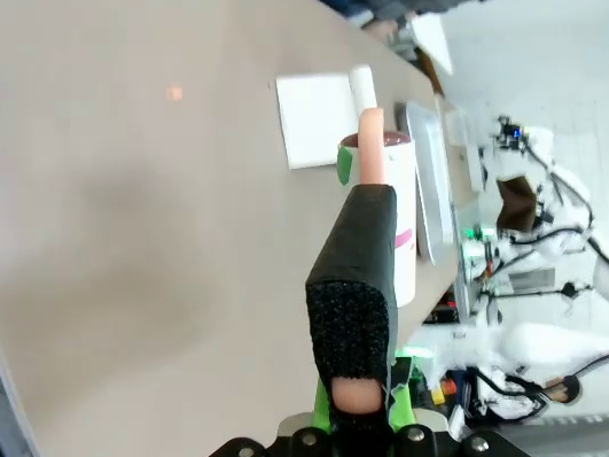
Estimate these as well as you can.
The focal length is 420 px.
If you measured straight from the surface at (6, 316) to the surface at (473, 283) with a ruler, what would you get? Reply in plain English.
Straight-line distance, the surface at (6, 316) to the surface at (473, 283): 234.1 cm.
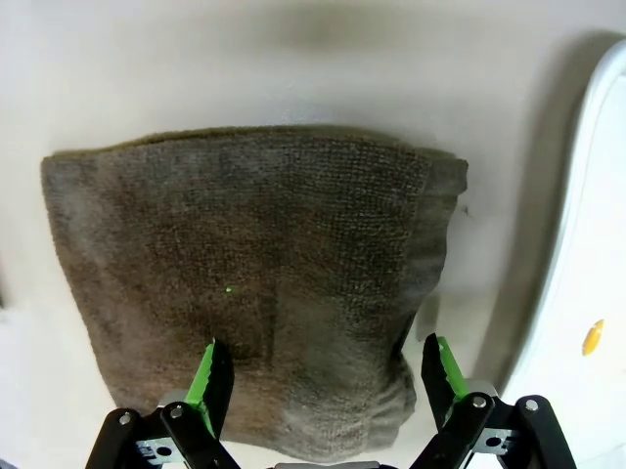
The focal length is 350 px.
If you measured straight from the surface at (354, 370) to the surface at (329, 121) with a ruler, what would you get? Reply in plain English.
Straight-line distance, the surface at (354, 370) to the surface at (329, 121): 9.7 cm.
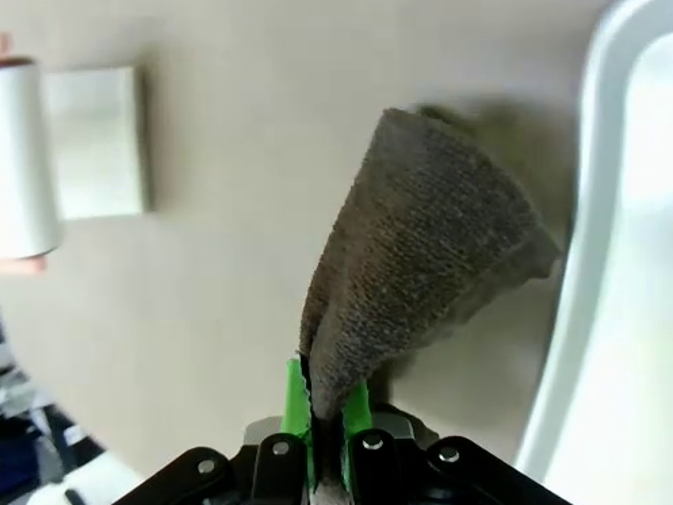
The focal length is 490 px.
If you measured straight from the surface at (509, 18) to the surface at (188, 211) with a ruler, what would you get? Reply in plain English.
Straight-line distance, the surface at (509, 18) to the surface at (188, 211): 23.2 cm.
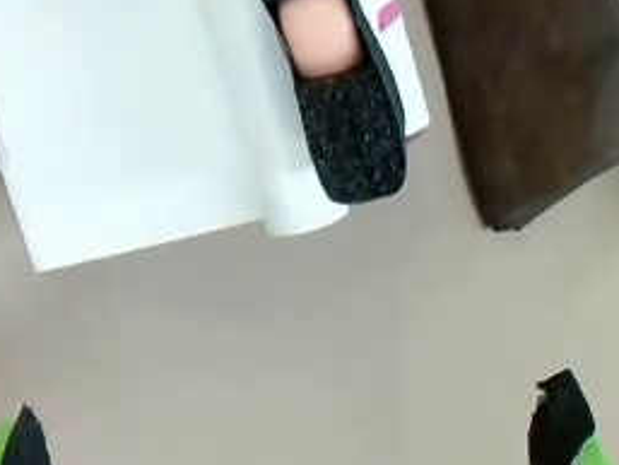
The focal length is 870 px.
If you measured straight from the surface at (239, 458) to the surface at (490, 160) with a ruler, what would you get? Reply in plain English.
Straight-line distance, the surface at (239, 458) to the surface at (490, 160): 18.6 cm.
